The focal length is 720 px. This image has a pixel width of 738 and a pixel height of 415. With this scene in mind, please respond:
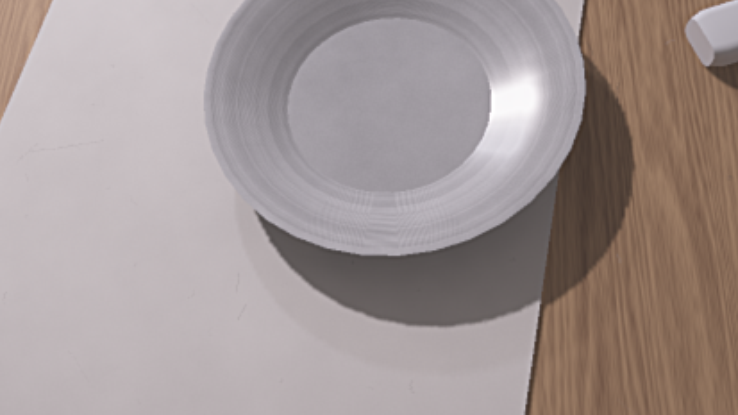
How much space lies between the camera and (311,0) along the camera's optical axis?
36.1 centimetres

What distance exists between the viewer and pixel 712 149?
33.3 centimetres

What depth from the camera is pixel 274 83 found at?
0.348 metres

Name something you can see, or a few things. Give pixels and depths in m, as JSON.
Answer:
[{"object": "plate", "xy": [394, 93], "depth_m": 0.346}]

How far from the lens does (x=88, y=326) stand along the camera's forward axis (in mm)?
310

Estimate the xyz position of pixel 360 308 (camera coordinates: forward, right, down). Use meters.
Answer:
(0.308, -0.004, 0.043)

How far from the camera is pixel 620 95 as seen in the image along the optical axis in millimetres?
347

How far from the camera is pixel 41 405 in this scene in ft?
0.970

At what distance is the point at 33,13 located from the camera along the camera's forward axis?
38.8cm

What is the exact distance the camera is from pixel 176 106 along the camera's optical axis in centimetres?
35.5

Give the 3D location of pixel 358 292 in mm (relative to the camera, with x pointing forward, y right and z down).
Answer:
(311, -5, 37)
